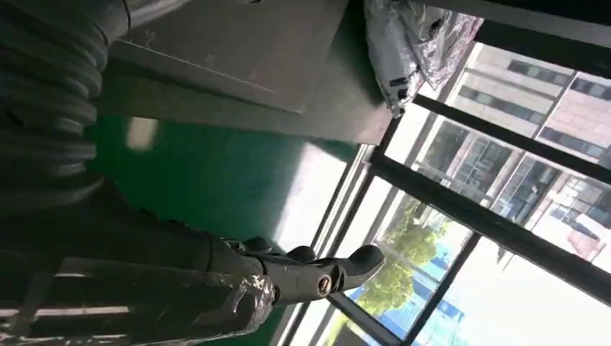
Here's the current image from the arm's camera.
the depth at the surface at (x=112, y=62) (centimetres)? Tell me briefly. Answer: 20.3 centimeters from the camera.
